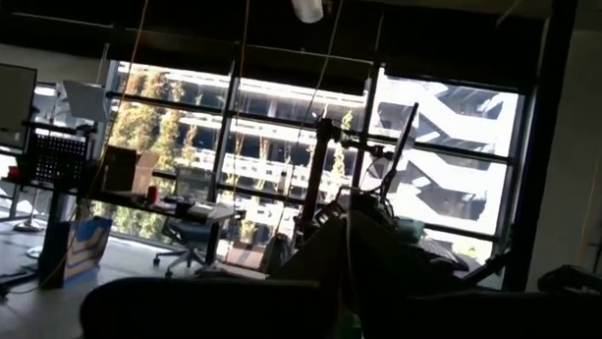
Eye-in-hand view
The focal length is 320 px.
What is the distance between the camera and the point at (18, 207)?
3465 millimetres
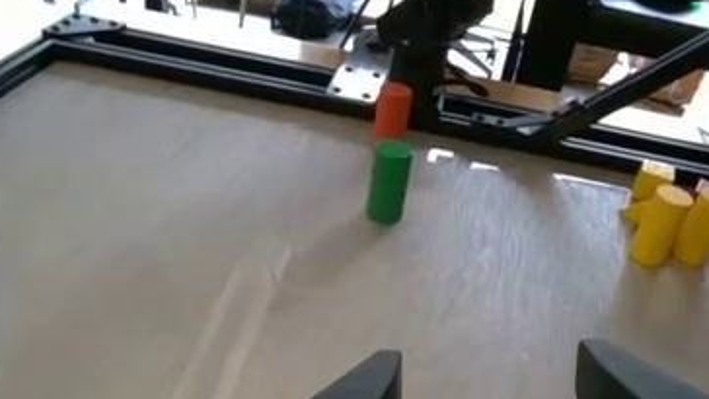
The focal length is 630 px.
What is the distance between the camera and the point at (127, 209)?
490 millimetres
